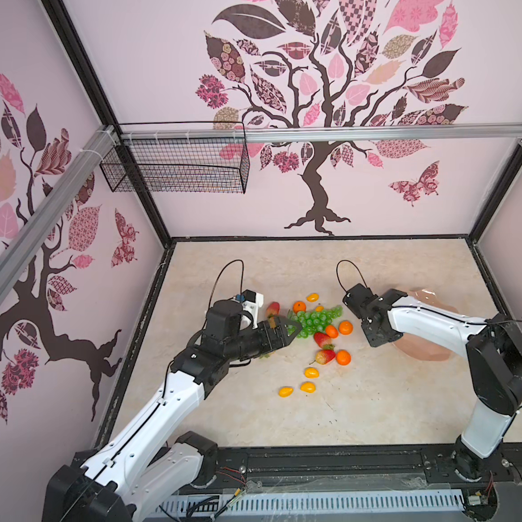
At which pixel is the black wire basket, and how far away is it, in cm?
(161, 151), 94.3 cm
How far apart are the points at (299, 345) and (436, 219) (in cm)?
72.0
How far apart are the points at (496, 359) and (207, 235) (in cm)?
106.1
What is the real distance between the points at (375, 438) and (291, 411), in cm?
22.0
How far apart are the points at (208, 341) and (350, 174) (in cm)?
72.9
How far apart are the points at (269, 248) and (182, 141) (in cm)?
46.4
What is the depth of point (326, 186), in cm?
111.9
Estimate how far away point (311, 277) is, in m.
1.120
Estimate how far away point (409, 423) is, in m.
0.823
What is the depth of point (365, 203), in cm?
118.3
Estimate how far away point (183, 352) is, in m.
0.595
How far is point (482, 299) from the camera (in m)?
1.068
